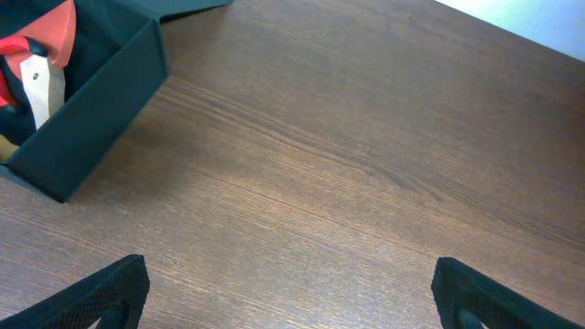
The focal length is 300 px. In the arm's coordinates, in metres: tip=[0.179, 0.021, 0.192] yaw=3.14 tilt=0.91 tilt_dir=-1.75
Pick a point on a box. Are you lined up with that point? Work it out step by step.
Box: at (116, 71)
Spot straight below the gripper: (240, 297)
Gap right in the image ≈ -0.131 m
Gap up in the image ≈ 0.182 m
Image right, in the arm's axes = (cos(yaw), sin(yaw)) = (cos(3.14), sin(3.14)) = (-1.000, 0.002)
Image up, in the arm's axes = (-sin(yaw), cos(yaw)) = (-0.002, -1.000)
Move = gap right * image right + gap up * image up = -0.131 * (-1.000, 0.002) + 0.182 * (-0.002, -1.000) = (0.131, -0.182) m
Target = tip + move = (0.179, 0.021) + (0.131, -0.182) = (0.310, -0.161) m
Length of the move = sqrt(0.131^2 + (-0.182)^2) = 0.224 m
Lined up (within 0.02 m)? 0.224 >= 0.02, so no
